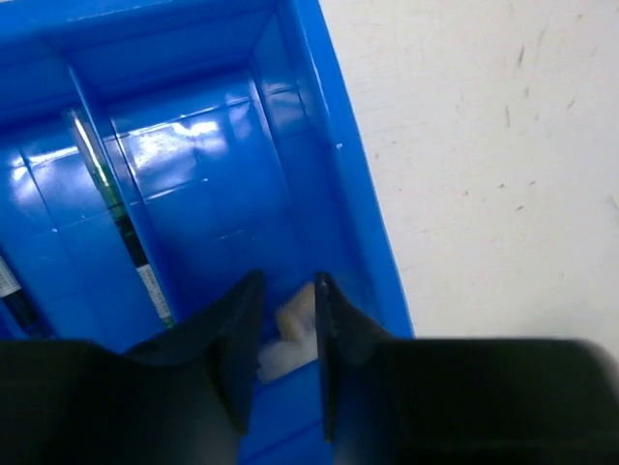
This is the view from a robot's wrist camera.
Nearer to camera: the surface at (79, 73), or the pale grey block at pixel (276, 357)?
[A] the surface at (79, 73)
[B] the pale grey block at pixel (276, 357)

A

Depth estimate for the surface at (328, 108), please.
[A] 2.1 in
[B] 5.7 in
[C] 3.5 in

B

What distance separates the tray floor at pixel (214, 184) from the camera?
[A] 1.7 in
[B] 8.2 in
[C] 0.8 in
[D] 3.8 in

B

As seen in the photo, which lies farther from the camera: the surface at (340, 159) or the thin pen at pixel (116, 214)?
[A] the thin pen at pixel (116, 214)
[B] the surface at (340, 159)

A

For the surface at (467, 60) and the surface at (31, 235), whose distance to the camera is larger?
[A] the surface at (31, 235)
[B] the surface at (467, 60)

B

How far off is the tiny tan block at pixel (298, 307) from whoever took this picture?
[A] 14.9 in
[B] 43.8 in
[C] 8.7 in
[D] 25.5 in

C

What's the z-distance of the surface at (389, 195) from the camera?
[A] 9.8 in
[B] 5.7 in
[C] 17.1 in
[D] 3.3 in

A

